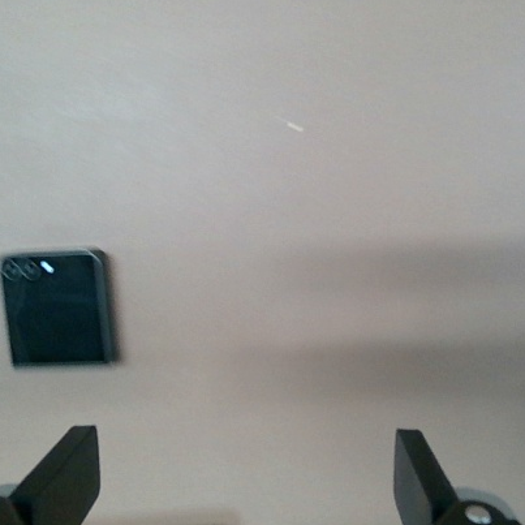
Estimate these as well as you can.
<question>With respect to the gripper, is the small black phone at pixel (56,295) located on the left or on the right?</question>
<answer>left</answer>
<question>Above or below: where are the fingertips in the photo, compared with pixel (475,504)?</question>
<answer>above</answer>
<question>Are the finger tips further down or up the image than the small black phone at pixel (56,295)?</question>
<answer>down</answer>
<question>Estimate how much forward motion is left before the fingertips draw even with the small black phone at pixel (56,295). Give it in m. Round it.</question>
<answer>0.20 meters</answer>
